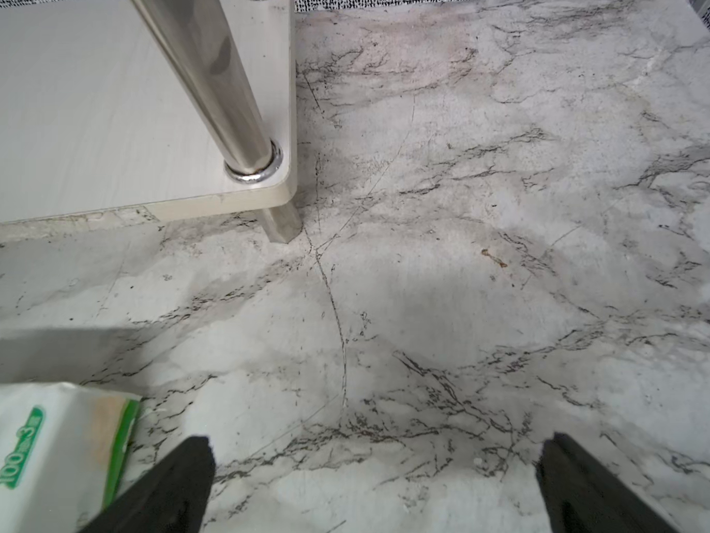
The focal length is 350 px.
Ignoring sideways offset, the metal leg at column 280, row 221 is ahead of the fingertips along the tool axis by 147 millimeters.
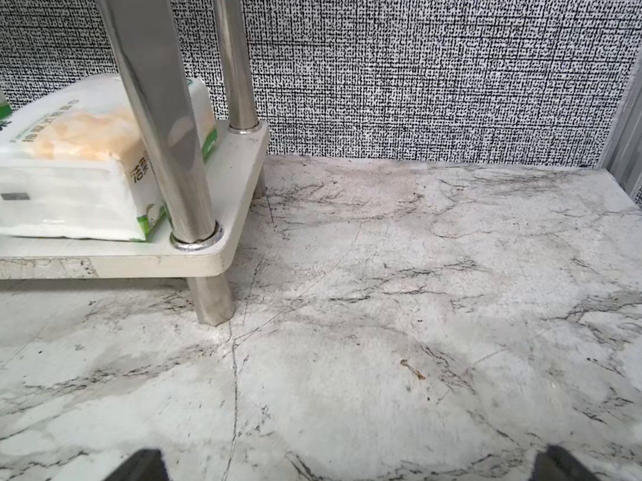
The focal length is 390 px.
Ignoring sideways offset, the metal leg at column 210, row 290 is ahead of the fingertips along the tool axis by 150 millimeters.
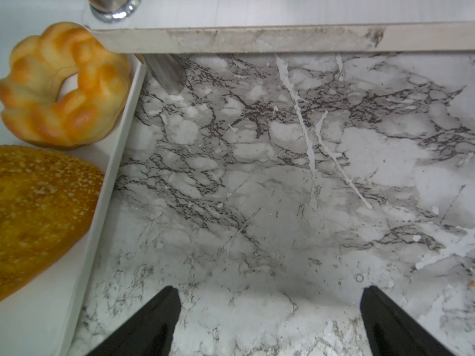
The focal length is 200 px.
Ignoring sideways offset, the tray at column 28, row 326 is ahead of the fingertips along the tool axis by 22 millimeters.
